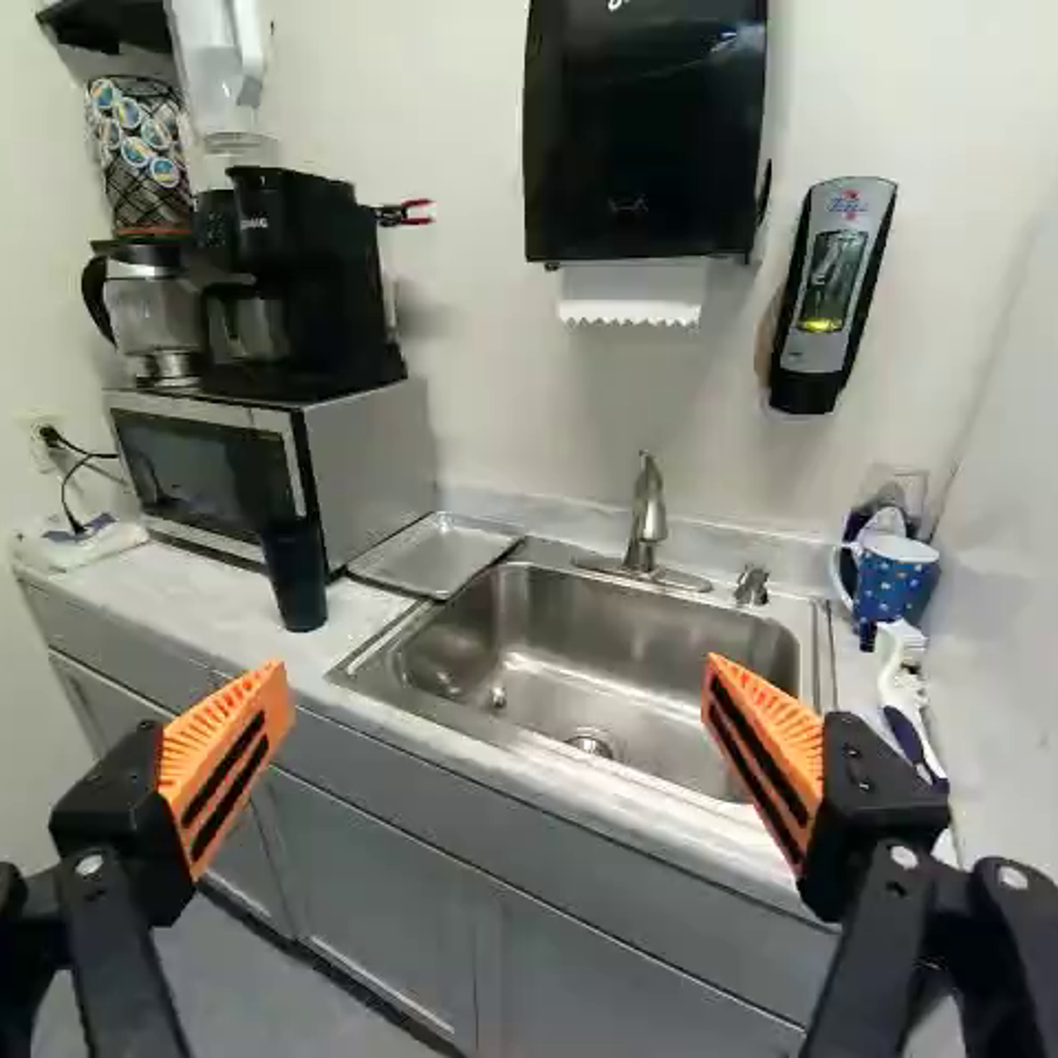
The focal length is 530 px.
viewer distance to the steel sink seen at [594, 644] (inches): 39.9
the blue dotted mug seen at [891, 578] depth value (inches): 28.8
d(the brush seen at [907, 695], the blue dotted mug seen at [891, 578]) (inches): 6.5
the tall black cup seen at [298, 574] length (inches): 6.8
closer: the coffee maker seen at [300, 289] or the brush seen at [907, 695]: brush
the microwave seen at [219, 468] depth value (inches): 36.3
